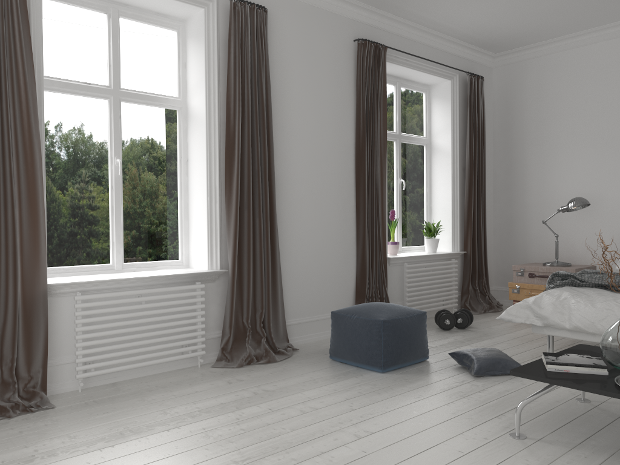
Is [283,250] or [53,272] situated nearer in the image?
[53,272]

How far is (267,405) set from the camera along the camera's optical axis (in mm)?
3002

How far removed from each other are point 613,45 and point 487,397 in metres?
4.33

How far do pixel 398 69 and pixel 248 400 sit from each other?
387 centimetres

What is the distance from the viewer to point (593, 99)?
225 inches

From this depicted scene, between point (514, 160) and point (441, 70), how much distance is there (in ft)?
4.73

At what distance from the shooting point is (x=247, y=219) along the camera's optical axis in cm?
400

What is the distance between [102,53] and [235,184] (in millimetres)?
1302

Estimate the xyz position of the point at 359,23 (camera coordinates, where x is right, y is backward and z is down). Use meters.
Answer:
(0.47, -5.01, -1.95)

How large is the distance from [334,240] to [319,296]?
1.71 ft

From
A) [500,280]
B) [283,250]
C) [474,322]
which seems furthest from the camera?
[500,280]

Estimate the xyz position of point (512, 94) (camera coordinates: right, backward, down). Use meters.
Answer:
(2.41, -6.38, -1.64)

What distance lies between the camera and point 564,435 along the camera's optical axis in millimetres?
2554

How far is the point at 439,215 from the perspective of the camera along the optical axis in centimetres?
620

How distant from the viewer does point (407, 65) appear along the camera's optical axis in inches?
217

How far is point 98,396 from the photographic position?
10.5 ft

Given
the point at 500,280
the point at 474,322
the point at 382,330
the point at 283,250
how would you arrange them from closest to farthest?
the point at 382,330
the point at 283,250
the point at 474,322
the point at 500,280

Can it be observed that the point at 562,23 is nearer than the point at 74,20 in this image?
No

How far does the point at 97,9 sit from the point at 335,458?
3313 millimetres

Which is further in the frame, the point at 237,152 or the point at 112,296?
the point at 237,152

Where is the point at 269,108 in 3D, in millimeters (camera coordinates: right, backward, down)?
(-313, -4176, -963)

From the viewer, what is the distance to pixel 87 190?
147 inches

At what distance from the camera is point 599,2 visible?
195 inches
